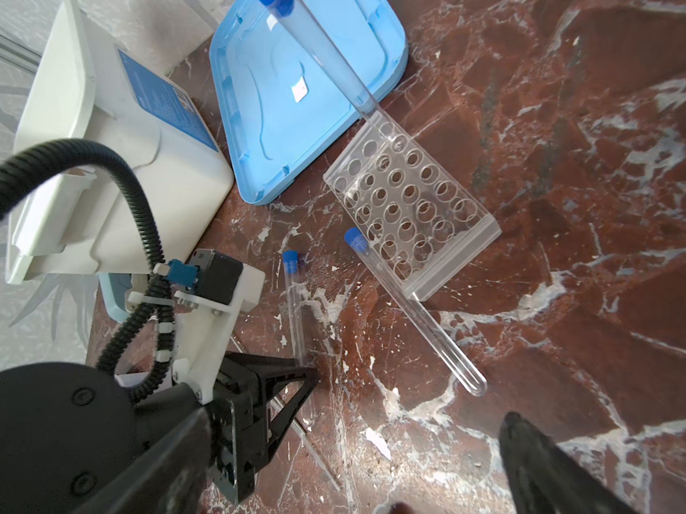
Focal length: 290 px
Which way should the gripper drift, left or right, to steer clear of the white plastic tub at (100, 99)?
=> Right.
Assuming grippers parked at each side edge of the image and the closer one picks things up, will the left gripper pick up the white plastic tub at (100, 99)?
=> Yes.
